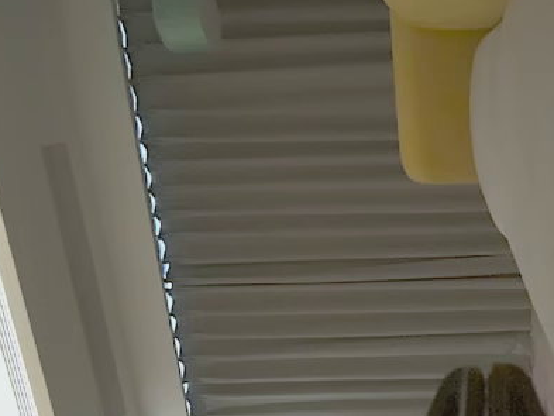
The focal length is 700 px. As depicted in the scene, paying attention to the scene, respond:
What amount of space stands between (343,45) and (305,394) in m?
1.932

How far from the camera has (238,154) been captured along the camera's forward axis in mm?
3894

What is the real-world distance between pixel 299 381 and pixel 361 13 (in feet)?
6.626

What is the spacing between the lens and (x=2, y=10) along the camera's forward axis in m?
3.474

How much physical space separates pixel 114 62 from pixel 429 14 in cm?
212.5

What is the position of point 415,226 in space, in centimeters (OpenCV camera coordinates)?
(72.5, 8.4, 375.1)

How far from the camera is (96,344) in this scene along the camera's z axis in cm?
399.4

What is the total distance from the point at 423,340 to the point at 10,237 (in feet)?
6.686

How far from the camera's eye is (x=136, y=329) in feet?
13.678

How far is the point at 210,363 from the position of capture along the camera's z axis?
13.699 ft

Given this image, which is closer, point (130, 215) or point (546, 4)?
point (546, 4)

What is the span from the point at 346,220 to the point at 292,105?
637 millimetres

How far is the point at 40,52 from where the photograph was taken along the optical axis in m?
3.718

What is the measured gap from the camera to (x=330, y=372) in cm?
401.9

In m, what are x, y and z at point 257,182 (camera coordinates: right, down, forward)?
(-0.089, -0.126, 3.903)

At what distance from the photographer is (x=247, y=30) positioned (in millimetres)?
3768

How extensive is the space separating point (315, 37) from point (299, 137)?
1.615 ft

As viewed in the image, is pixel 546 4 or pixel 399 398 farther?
pixel 399 398

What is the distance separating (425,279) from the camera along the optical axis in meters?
3.792

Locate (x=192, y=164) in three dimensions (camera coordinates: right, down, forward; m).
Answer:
(-0.412, -0.211, 3.969)

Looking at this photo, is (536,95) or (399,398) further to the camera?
(399,398)
